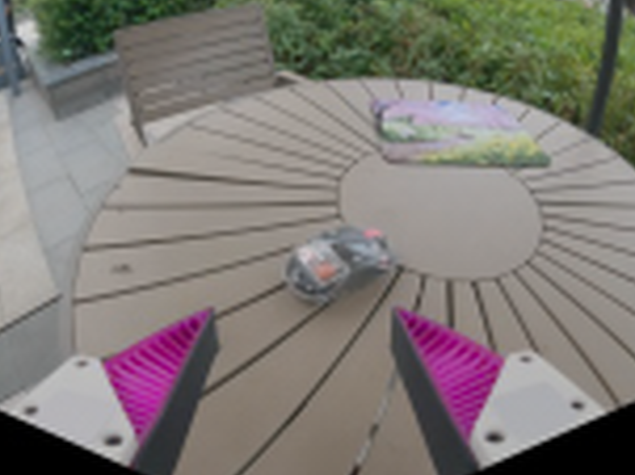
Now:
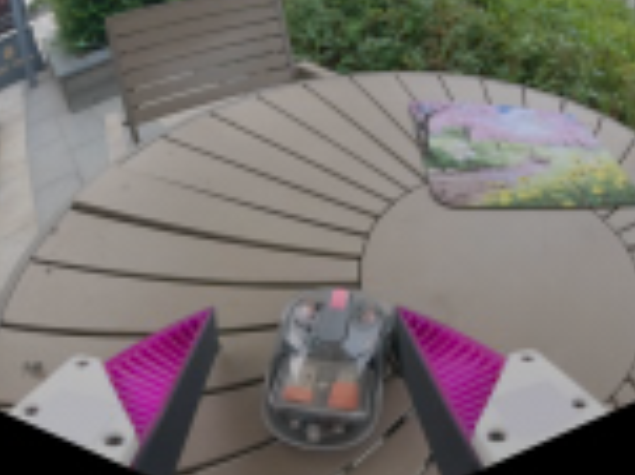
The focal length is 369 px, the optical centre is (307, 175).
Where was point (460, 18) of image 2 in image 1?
[424, 30]
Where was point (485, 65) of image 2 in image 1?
[448, 71]
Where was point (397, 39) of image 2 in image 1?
[366, 49]
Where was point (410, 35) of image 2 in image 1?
[378, 45]
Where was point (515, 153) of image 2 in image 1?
[446, 132]
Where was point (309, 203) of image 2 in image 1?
[301, 163]
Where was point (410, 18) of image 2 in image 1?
[378, 30]
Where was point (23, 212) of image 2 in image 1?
[17, 213]
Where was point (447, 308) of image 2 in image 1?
[391, 216]
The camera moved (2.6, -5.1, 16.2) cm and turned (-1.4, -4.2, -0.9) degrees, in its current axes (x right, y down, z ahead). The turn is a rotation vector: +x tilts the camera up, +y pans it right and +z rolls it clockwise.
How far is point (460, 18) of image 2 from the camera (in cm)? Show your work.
Same point in image 1: (424, 30)
Lens distortion: too large to triangulate
Estimated depth ≈ 171.5 cm
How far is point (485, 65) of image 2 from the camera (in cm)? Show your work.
Same point in image 1: (448, 71)
Lens distortion: too large to triangulate
Estimated depth ≈ 168.5 cm
